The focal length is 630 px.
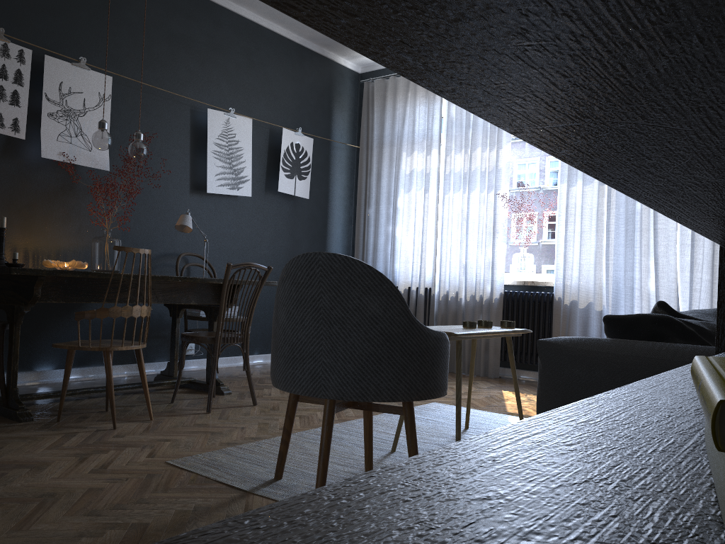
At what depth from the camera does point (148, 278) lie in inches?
123

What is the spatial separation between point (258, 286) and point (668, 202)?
3.02 m

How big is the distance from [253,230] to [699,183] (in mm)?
5055

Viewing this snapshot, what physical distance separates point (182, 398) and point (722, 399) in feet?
12.4

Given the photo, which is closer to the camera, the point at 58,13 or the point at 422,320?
the point at 58,13

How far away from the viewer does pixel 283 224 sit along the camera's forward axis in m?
5.74

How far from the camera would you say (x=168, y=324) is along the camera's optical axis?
480 cm

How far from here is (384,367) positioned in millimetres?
1940

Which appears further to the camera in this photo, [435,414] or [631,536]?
[435,414]

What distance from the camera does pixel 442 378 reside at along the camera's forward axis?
2070mm

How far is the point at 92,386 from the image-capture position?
4005mm

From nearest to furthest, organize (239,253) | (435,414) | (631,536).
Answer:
(631,536), (435,414), (239,253)

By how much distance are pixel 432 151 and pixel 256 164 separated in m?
1.62

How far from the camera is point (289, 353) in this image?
6.67ft

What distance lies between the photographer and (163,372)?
4.31m

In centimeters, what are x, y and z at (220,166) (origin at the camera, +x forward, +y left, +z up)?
(503, 114, 92)

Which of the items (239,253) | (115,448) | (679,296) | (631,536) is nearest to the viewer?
(631,536)

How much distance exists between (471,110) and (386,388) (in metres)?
1.63

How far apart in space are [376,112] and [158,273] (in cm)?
273

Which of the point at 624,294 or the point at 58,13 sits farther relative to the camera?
the point at 624,294

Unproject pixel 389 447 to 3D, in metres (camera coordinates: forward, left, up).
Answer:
(2.80, -0.12, -0.74)

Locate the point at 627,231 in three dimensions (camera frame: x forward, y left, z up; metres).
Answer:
(4.65, -1.96, 0.38)

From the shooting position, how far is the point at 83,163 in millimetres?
4101
